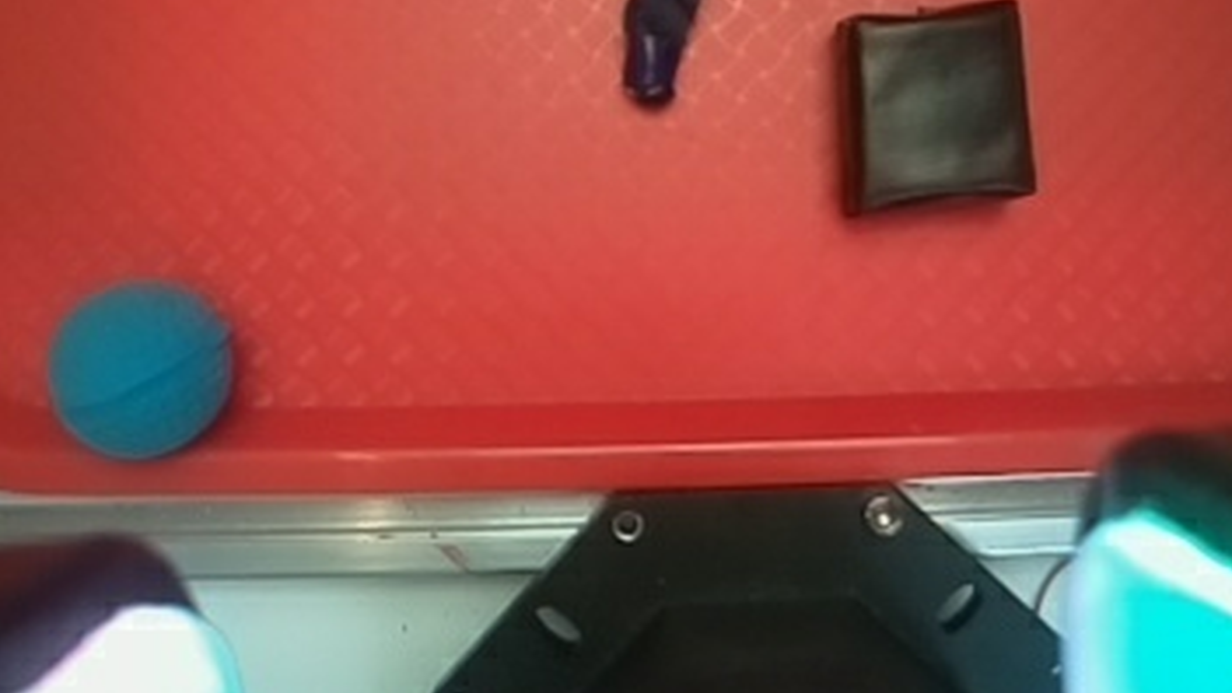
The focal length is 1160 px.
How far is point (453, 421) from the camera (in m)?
0.272
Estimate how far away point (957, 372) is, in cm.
27.7
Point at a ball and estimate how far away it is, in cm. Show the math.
Location: (145, 365)
Endpoints: (50, 371), (232, 371)
Size in the image = 232 − 50 = 182 px
Real size ≈ 3.7 cm
Depth = focal length × real size / size in the image = 1160 × 3.7 / 182 = 23.6 cm
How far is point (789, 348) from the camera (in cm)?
27.8
